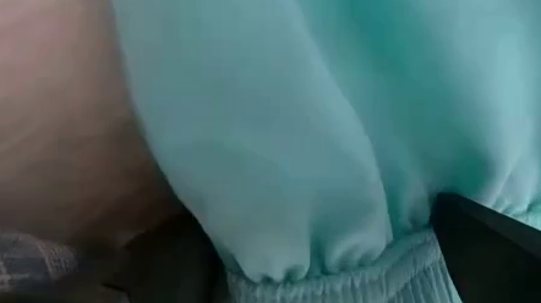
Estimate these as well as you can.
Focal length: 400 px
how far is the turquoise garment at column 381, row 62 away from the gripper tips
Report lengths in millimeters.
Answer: 44
